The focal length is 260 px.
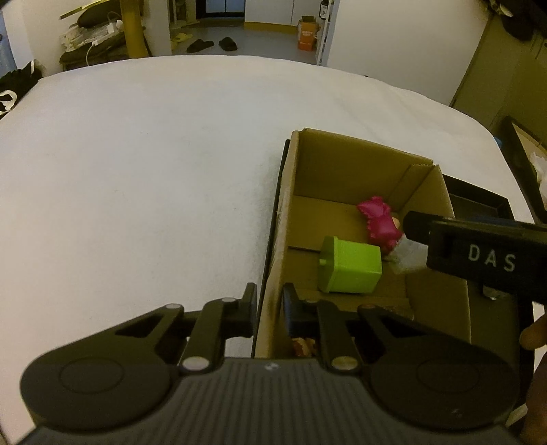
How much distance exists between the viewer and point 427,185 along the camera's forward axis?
9.09 inches

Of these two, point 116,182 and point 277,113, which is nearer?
point 116,182

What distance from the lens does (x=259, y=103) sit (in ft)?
1.345

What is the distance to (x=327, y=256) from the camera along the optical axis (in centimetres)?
22.0

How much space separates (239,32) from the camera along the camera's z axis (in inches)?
75.05

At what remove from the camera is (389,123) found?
421mm

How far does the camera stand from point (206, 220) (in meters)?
0.277

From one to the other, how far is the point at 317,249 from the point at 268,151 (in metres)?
0.164

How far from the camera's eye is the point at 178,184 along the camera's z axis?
0.990 ft

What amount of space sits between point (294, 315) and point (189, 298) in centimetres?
16.2

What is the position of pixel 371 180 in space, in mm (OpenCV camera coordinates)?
(108, -51, 252)

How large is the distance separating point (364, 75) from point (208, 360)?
5.568 ft

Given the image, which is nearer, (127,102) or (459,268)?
(459,268)

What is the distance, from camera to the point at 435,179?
216 millimetres

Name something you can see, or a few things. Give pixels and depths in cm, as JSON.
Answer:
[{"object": "cardboard box", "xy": [362, 171], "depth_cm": 24.4}]

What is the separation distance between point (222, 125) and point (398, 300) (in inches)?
13.51

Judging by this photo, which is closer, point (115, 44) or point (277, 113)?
point (277, 113)

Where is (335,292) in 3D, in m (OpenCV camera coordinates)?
(0.061, 0.060, 0.227)
